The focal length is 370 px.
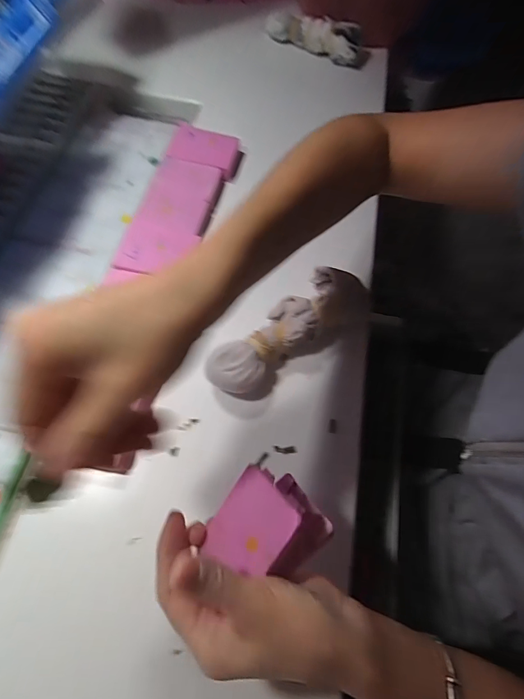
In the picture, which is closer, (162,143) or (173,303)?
(173,303)

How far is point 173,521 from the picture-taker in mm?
217

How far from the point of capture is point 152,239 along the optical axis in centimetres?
37.4

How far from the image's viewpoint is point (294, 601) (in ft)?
0.606

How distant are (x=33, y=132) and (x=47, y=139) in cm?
2.2

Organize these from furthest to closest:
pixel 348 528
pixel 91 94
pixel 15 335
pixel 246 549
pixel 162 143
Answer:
pixel 91 94, pixel 162 143, pixel 348 528, pixel 246 549, pixel 15 335

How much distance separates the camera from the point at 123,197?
41.1 centimetres

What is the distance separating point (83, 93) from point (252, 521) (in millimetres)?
572

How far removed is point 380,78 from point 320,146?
1.649ft

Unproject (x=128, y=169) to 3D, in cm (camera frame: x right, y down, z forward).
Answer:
(-15.5, -21.0, 42.8)

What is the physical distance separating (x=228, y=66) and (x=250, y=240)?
1.913 feet

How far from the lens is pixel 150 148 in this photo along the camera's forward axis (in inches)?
17.49

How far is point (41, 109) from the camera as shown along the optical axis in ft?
1.544

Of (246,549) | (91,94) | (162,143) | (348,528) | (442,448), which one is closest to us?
(246,549)

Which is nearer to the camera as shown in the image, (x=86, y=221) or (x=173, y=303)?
(x=173, y=303)

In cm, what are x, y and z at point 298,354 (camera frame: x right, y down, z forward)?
(3.5, 0.5, 35.1)

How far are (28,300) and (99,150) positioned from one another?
215 mm

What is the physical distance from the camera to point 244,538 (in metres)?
0.208

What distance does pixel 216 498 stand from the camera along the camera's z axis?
0.991ft

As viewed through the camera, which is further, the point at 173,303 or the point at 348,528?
the point at 348,528

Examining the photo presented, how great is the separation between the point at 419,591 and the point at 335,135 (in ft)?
1.495

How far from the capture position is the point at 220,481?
306 mm

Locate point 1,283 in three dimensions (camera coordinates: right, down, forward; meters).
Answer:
(-0.250, -0.063, 0.354)
